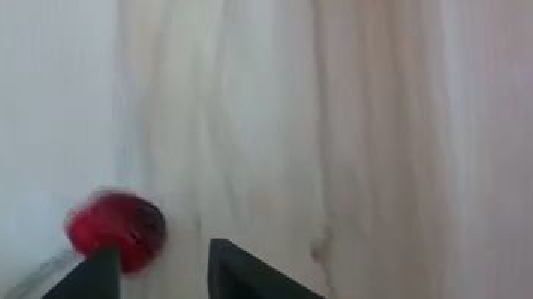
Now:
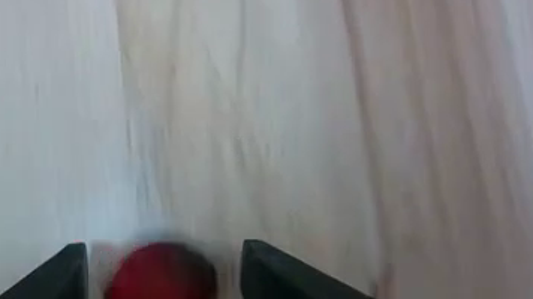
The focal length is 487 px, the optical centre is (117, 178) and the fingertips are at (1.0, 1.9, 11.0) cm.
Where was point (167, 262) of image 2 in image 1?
[131, 209]
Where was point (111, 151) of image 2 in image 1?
[100, 116]
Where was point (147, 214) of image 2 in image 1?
[126, 172]
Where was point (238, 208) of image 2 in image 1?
[207, 173]
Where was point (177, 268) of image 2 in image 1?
[138, 214]
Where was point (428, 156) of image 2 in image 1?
[370, 146]
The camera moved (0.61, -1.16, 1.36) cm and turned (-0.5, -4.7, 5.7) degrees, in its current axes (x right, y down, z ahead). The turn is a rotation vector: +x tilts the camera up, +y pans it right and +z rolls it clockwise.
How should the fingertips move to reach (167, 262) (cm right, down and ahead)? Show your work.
Same point in image 1: (131, 209)
Lens distortion: small
Without the rotation = (131, 209) rotated by (0.5, 4.7, -5.7) degrees = (174, 201)
Disparity in y = 201 − 262 = -61 px
Pixels from centre = 201 − 178 = 23 px
Depth = (focal length × move down − pixels from centre × move ahead) ÷ disparity = (487 × (-1.16) − 23 × 1.36) ÷ (-61) = (-564.92 − 31.28) ÷ (-61) = -596.2 ÷ (-61) = 9.8 cm
Right of the camera = (x − centre x) × depth ÷ focal length = (167 − 117) × 9.8 ÷ 487 = 1.0 cm
Down from the camera = (y − centre y) × depth ÷ focal length = (262 − 178) × 9.8 ÷ 487 = 1.7 cm
From the fingertips = (right, down, depth) − fingertips = (1.0, 1.7, 9.8) − (1.0, 1.9, 11.0) = (0.0, -0.2, -1.2) cm
Between the fingers? yes
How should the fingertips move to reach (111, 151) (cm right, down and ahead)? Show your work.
Same point in image 1: (100, 116)
Lens distortion: small
Without the rotation = (100, 116) rotated by (0.5, 4.7, -5.7) degrees = (134, 112)
Disparity in y = 112 − 151 = -39 px
Pixels from centre = 112 − 178 = -66 px
Depth = (focal length × move down − pixels from centre × move ahead) ÷ disparity = (487 × (-1.16) − (-66) × 1.36) ÷ (-39) = (-564.92 − (-89.76)) ÷ (-39) = -475.16 ÷ (-39) = 12.2 cm
Right of the camera = (x − centre x) × depth ÷ focal length = (111 − 117) × 12.2 ÷ 487 = -0.2 cm
Down from the camera = (y − centre y) × depth ÷ focal length = (151 − 178) × 12.2 ÷ 487 = -0.7 cm
From the fingertips = (right, down, depth) − fingertips = (-0.2, -0.7, 12.2) − (1.0, 1.9, 11.0) = (-1.2, -2.6, 1.2) cm
Between the fingers? no
